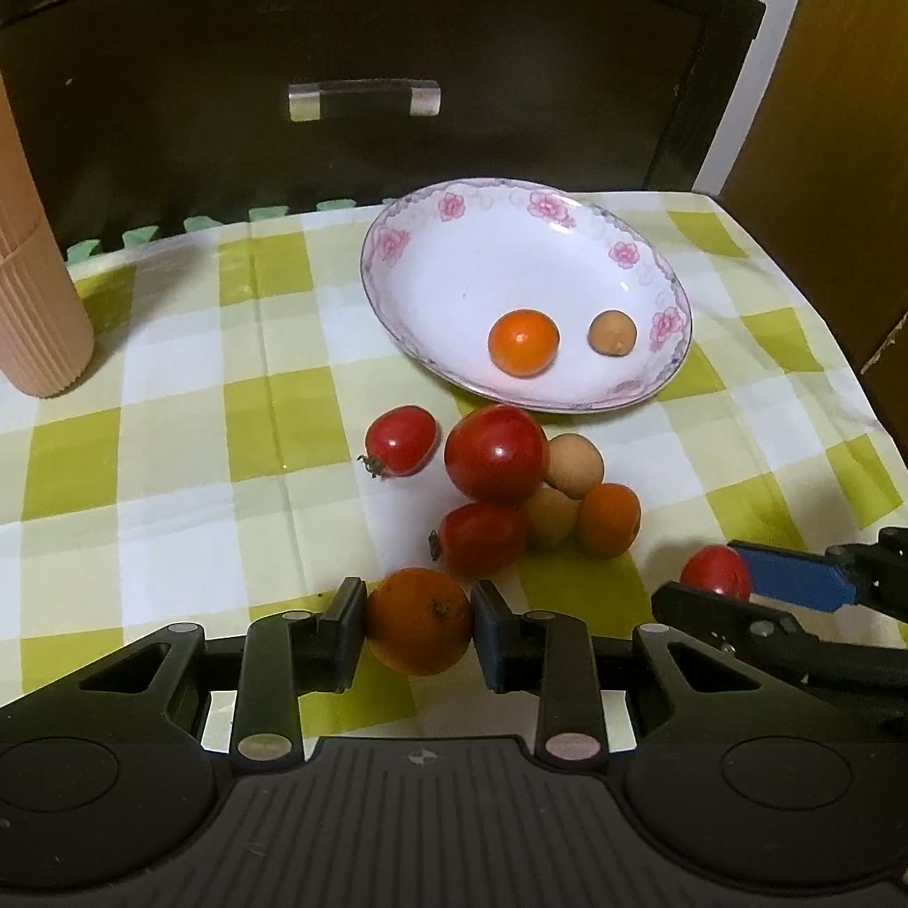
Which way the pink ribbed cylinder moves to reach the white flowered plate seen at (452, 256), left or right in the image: right.
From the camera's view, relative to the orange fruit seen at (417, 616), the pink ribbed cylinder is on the left.
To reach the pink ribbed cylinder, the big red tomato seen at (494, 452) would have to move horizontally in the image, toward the left.
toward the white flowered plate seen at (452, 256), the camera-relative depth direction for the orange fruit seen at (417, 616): farther
